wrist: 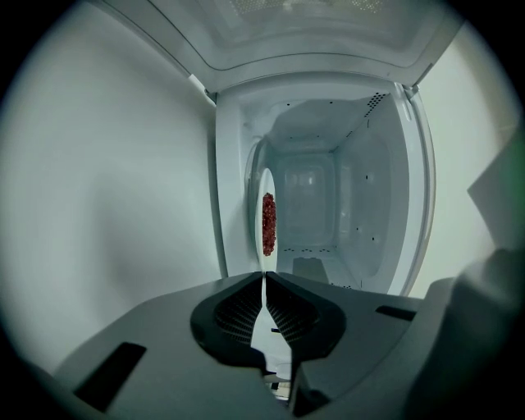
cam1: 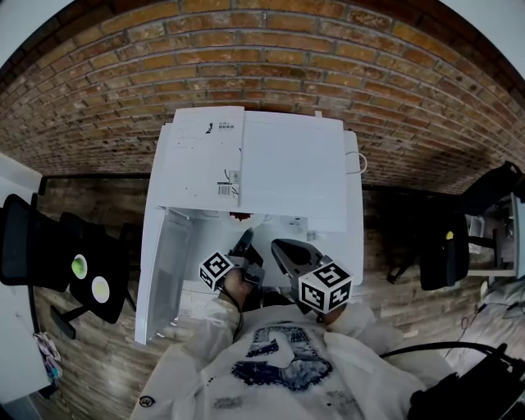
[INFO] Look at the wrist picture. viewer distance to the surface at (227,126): 118 mm.
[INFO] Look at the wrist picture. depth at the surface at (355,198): 239 mm.
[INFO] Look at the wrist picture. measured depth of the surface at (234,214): 128 mm.
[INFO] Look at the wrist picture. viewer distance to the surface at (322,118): 171 mm.
